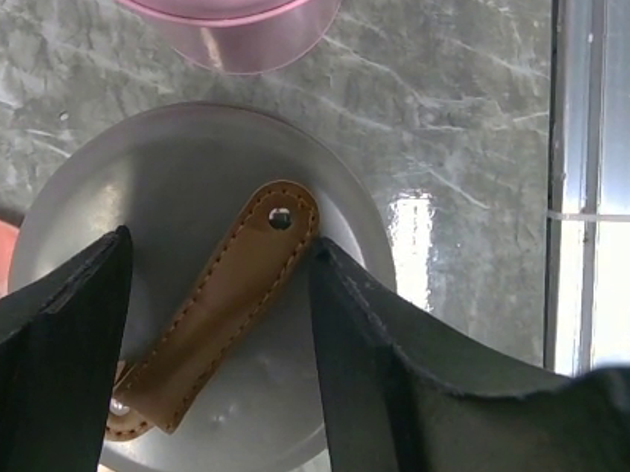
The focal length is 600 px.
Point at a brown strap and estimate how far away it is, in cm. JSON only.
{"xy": [250, 268], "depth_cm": 14.7}
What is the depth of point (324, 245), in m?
0.138
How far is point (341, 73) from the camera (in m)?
0.310
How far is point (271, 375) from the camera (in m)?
0.151
